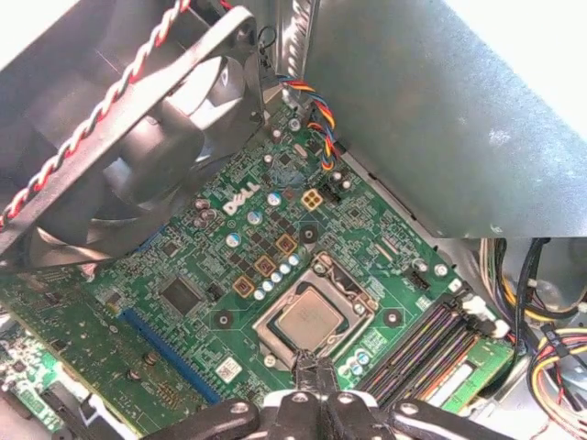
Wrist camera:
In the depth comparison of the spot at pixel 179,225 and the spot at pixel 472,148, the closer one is the spot at pixel 472,148.
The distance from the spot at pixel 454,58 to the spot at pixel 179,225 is 7.0 inches.
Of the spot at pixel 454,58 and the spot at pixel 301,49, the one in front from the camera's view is the spot at pixel 454,58.
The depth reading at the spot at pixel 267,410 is 3.8 inches.
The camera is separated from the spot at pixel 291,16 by 6.4 inches.
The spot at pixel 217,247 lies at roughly 9.1 inches from the camera.
